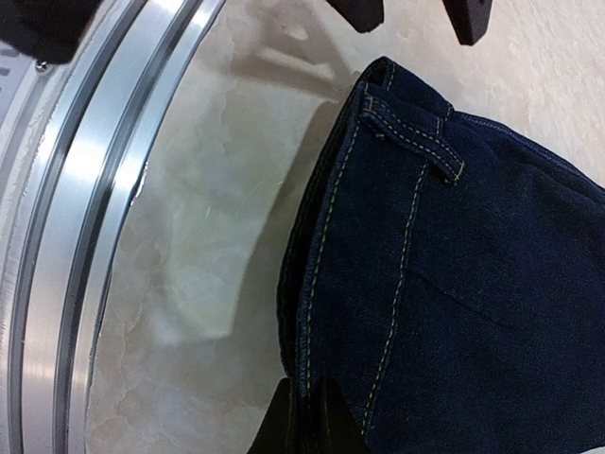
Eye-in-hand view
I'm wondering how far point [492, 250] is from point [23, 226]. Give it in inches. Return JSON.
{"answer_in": 9.2}

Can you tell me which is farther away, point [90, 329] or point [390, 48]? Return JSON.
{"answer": "point [390, 48]"}

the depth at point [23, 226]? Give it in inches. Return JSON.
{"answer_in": 4.4}

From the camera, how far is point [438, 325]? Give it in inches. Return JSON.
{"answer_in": 5.6}

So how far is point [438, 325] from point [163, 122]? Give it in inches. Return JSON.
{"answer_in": 6.3}

